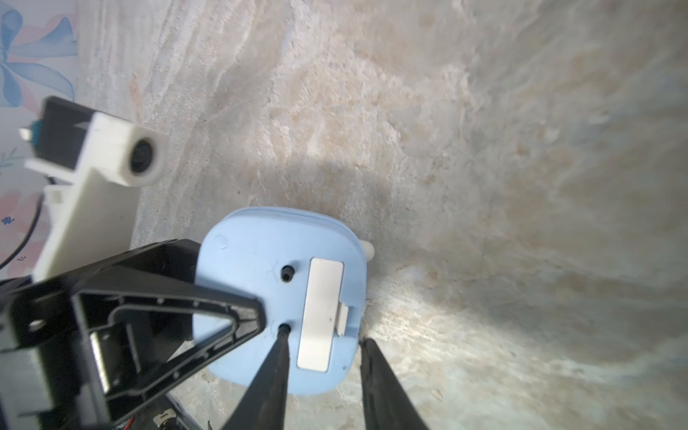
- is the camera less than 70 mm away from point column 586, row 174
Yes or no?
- no
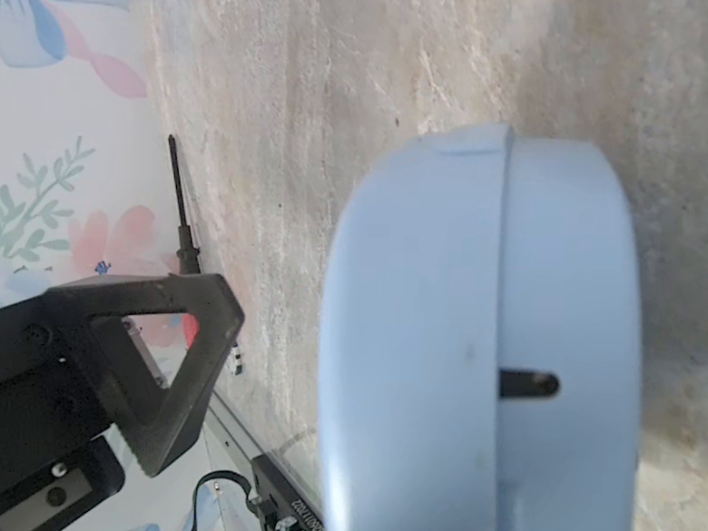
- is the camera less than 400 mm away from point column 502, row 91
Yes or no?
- yes
